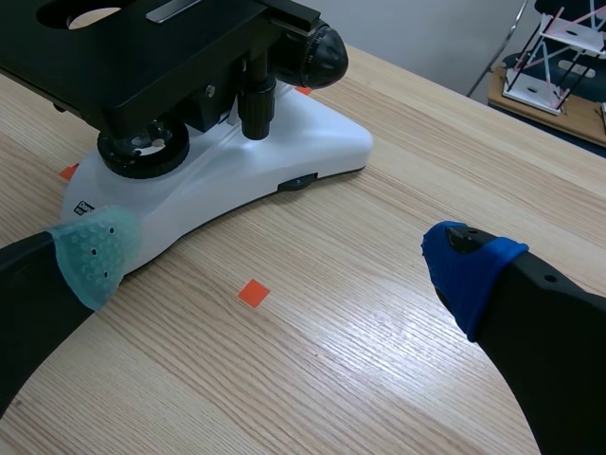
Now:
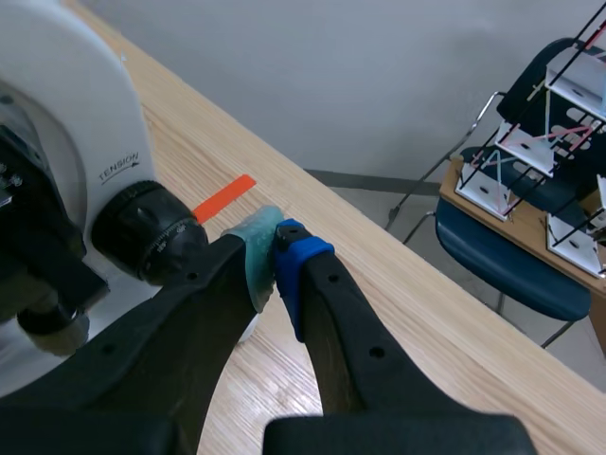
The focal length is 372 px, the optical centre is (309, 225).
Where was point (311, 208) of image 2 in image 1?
[386, 80]
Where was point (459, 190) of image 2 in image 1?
[507, 92]
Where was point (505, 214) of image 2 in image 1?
[557, 108]
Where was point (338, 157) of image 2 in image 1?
hidden
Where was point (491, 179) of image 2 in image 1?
[538, 79]
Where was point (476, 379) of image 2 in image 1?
[563, 189]
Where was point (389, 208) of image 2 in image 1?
hidden
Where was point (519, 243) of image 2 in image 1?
[576, 133]
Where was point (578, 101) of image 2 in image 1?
out of view
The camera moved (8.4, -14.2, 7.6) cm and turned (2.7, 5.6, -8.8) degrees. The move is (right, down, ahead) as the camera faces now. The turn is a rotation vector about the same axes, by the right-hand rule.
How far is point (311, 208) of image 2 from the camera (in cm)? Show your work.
In image 1: (386, 80)
Lens distortion: small
Corrected for the turn = (386, 80) rotated by (-2.7, -5.6, 8.8) degrees = (367, 112)
Parallax in y = 112 - 208 = -96 px
Pixels from centre = 112 - 225 = -113 px
Depth = (focal length * move down - pixels from centre * move ahead) / parallax = (372 * (-14.2) - (-113) * 7.6) / (-96) = (-5282.4 - (-858.8)) / (-96) = -4423.6 / (-96) = 46.1 cm
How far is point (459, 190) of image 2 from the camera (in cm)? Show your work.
In image 1: (507, 92)
Lens distortion: small
Corrected for the turn = (507, 92) rotated by (-2.7, -5.6, 8.8) degrees = (476, 144)
Parallax in y = 144 - 190 = -46 px
Pixels from centre = 144 - 225 = -81 px
Depth = (focal length * move down - pixels from centre * move ahead) / parallax = (372 * (-14.2) - (-81) * 7.6) / (-46) = (-5282.4 - (-615.6)) / (-46) = -4666.8 / (-46) = 101.5 cm
